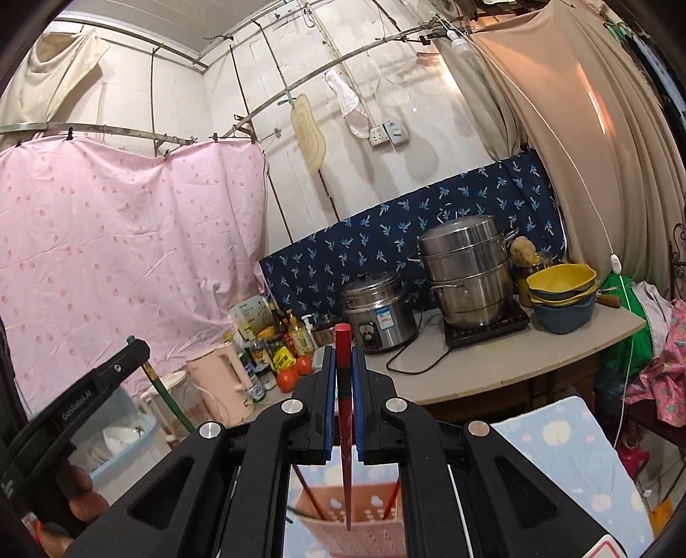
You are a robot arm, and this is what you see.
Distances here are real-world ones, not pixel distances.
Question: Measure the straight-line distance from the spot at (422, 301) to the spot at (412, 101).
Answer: 972 mm.

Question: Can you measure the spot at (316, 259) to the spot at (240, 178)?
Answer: 579 mm.

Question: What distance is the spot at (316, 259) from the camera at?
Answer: 1253 mm.

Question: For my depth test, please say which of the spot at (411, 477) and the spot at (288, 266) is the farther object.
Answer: The spot at (288, 266).

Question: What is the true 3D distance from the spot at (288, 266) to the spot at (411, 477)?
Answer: 1308 mm.

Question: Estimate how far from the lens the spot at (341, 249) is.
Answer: 1195 mm.

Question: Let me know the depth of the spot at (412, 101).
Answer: 1021 mm.

